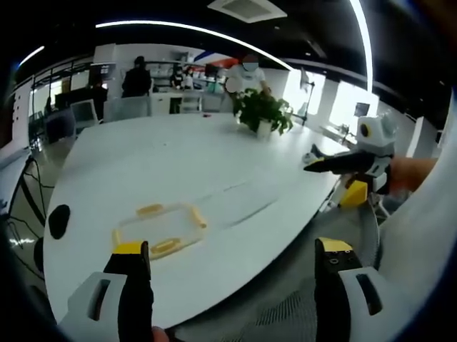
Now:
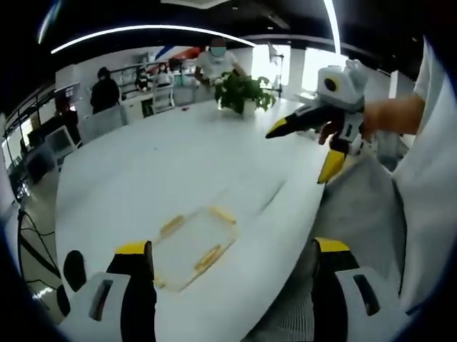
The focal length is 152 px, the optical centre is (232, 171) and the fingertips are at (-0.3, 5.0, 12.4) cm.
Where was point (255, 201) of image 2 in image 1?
[235, 213]
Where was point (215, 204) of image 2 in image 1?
[195, 204]
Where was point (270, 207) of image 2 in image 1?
[246, 222]
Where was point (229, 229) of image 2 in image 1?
[196, 230]
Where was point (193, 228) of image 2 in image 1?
[167, 218]
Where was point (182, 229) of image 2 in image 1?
[158, 217]
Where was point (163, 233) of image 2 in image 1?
[140, 215]
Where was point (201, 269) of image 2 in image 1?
[156, 254]
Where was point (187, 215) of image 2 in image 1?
[166, 206]
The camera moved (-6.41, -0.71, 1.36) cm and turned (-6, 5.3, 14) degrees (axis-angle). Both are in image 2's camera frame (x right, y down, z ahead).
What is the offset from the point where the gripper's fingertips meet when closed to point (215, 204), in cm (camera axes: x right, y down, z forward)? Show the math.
Match in image 1: (195, 204)
Lens distortion: small
With the camera's turn undone = (195, 204) rotated by (6, -5.3, -14) degrees = (188, 198)
Parallax in x = 188 - 215 = -27 px
Pixels from centre = 188 - 232 = -44 px
Depth = (focal length × move right - pixels from centre × move ahead) / parallax = (152 × (-6.41) - (-44) × 1.36) / (-27) = (-974.32 - (-59.84)) / (-27) = -914.48 / (-27) = 33.9 cm
Right of the camera = (x - centre x) × depth / focal length = (215 - 232) × 33.9 / 152 = -3.8 cm
Down from the camera = (y - centre y) × depth / focal length = (204 - 171) × 33.9 / 152 = 7.4 cm
From the fingertips = (right, down, depth) - fingertips = (-3.8, 7.4, 33.9) - (-0.3, 5.0, 12.4) = (-3.5, 2.4, 21.5) cm
Between the fingers? no
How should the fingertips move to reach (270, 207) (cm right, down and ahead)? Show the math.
Match in image 1: (246, 222)
Lens distortion: small
With the camera's turn undone = (246, 222) rotated by (6, -5.3, -14) degrees = (241, 202)
Parallax in x = 241 - 270 = -29 px
Pixels from centre = 241 - 232 = 9 px
Depth = (focal length × move right - pixels from centre × move ahead) / parallax = (152 × (-6.41) - 9 × 1.36) / (-29) = (-974.32 - 12.24) / (-29) = -986.56 / (-29) = 34.0 cm
Right of the camera ≈ 9.0 cm
Down from the camera ≈ 8.4 cm
From the fingertips = (right, down, depth) - fingertips = (9.0, 8.4, 34.0) - (-0.3, 5.0, 12.4) = (9.3, 3.4, 21.6) cm
Between the fingers? no
